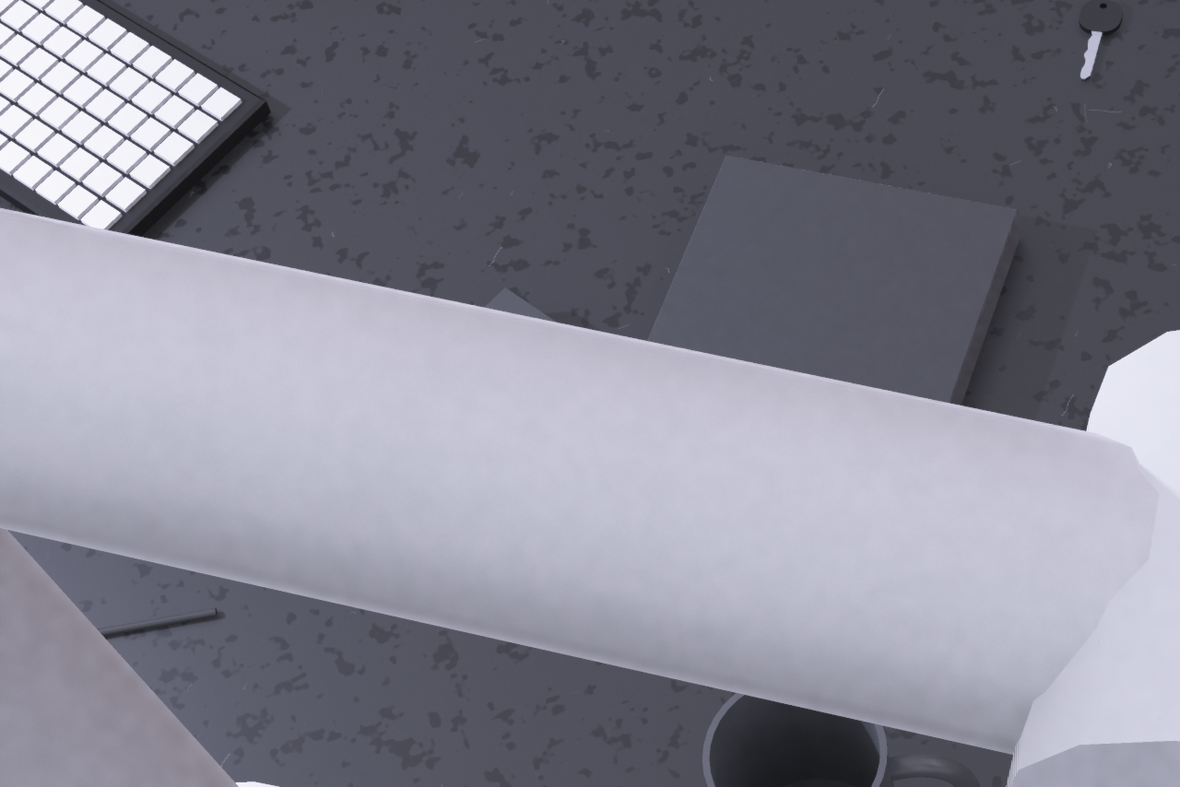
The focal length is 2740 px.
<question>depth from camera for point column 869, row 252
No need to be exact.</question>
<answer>1.4 metres</answer>
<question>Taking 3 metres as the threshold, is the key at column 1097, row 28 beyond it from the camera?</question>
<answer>no</answer>
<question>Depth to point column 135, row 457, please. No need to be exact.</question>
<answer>0.6 metres</answer>
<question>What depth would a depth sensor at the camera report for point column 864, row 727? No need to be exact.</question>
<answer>1.2 metres</answer>
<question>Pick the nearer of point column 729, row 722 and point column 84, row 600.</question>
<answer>point column 729, row 722</answer>
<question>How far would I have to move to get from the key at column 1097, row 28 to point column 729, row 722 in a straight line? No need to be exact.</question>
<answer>0.5 metres</answer>
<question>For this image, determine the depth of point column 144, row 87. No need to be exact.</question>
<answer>1.5 metres</answer>
